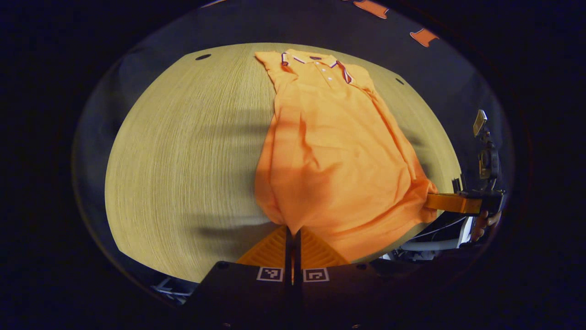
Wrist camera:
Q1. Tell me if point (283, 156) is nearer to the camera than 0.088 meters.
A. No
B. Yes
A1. A

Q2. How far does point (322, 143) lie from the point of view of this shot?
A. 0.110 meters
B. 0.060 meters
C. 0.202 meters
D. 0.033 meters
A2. C

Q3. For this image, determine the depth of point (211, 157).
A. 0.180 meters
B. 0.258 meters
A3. A

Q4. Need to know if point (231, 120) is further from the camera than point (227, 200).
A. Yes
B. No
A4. A

